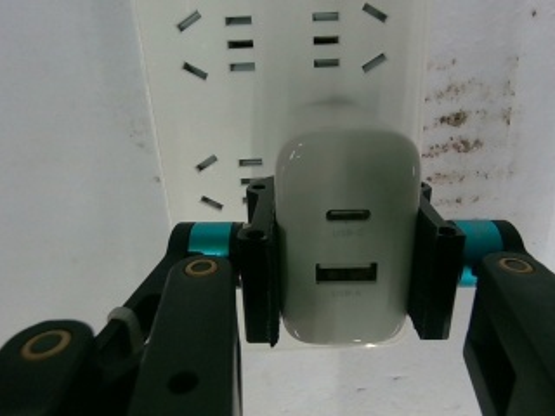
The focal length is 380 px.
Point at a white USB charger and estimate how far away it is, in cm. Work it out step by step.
Position in the image: (346, 248)
Opposite edges: (280, 236), (413, 236)
Apparent size = 413 - 280 = 133 px
Real size ≈ 3.1 cm
Distance = focal length * real size / apparent size = 380 * 3.1 / 133 = 8.9 cm
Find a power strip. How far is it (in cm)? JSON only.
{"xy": [278, 96], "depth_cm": 11.5}
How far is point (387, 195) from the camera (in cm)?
8.3
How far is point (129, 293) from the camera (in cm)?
17.2
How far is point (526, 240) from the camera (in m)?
0.165
